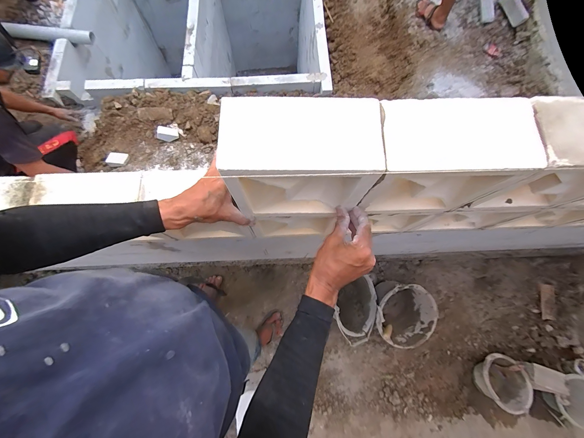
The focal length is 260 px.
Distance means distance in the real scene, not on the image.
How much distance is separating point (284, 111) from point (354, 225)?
8.60 inches

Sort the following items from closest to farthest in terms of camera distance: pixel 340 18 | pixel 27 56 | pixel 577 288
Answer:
pixel 27 56 < pixel 577 288 < pixel 340 18

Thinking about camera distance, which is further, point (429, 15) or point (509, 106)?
point (429, 15)

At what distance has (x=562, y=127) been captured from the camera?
1.066 ft

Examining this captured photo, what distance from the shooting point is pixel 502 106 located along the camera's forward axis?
1.089 feet

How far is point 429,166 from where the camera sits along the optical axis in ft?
1.035

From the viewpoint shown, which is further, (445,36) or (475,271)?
(445,36)

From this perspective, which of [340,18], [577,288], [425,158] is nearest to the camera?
[425,158]

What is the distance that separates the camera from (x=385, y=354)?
1344 mm

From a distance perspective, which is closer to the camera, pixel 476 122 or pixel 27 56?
pixel 476 122

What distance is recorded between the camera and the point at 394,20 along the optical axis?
1619 millimetres

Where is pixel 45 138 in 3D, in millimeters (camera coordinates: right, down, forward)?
(-1132, -369, 1194)

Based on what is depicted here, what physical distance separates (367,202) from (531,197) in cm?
29.4

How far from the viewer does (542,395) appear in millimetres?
1270

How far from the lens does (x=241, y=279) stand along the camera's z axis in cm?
136.5

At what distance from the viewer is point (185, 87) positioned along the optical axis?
165.2 centimetres

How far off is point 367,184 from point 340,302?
3.305 ft

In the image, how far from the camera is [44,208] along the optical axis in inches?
14.21

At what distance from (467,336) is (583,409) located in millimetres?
506

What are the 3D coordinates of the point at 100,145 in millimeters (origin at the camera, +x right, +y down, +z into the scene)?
(-1134, -434, 1540)

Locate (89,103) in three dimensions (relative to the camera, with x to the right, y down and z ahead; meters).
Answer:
(-1.300, -0.743, 1.668)

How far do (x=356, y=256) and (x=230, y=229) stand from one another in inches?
14.32

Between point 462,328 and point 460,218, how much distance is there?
1102 mm
